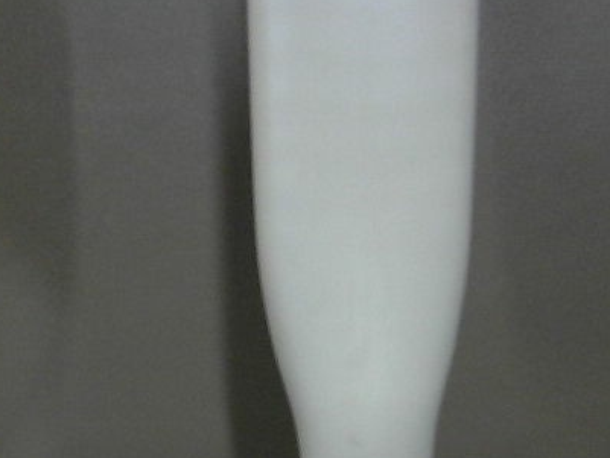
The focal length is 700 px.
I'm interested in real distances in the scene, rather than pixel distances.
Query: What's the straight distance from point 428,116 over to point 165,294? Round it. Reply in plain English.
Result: Point 165,294 lies at a distance from point 428,116 of about 0.15 meters.
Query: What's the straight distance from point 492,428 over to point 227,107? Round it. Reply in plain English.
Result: Point 227,107 lies at a distance from point 492,428 of about 0.14 meters.
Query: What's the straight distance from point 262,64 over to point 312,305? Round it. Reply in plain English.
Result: Point 312,305 lies at a distance from point 262,64 of about 0.04 meters.
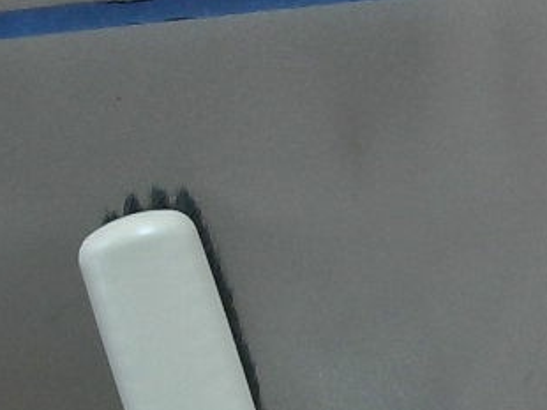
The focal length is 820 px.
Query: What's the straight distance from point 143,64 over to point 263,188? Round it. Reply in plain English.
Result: Point 263,188 lies at a distance from point 143,64 of about 0.06 meters.
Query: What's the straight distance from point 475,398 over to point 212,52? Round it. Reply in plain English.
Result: Point 212,52 lies at a distance from point 475,398 of about 0.16 meters.
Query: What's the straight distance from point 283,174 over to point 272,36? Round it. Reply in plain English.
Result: Point 272,36 lies at a distance from point 283,174 of about 0.05 meters.
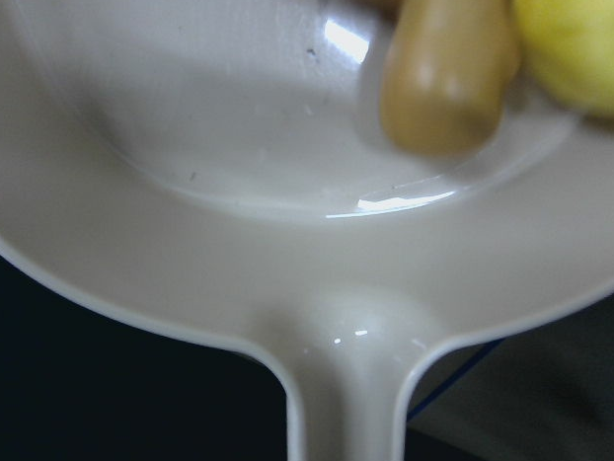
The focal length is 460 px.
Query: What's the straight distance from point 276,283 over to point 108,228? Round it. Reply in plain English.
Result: Point 108,228 lies at a distance from point 276,283 of about 0.05 meters.
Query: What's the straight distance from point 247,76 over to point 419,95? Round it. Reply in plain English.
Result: Point 419,95 lies at a distance from point 247,76 of about 0.06 meters.
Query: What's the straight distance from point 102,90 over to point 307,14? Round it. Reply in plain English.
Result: Point 307,14 lies at a distance from point 102,90 of about 0.07 meters.
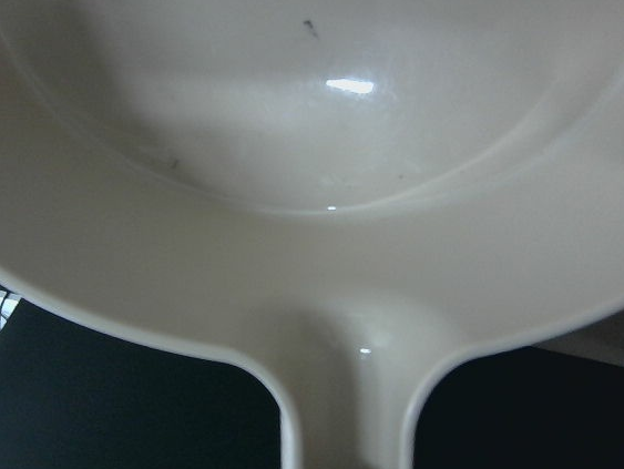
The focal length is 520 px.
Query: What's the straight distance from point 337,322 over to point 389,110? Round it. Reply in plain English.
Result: Point 389,110 lies at a distance from point 337,322 of about 0.07 meters.
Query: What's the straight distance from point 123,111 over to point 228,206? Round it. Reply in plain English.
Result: Point 228,206 lies at a distance from point 123,111 of about 0.04 meters.
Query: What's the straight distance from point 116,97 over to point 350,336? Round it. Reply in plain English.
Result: Point 350,336 lies at a distance from point 116,97 of about 0.10 meters.
